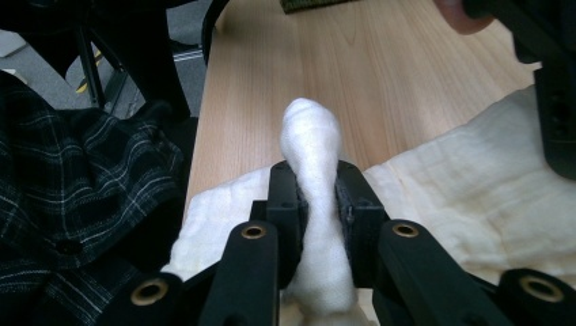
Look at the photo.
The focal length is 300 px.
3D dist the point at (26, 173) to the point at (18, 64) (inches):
75.6
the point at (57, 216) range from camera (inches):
8.4
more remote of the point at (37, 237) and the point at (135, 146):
point at (135, 146)
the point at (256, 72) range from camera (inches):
9.4
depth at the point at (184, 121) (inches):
13.6
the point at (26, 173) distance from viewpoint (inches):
8.7
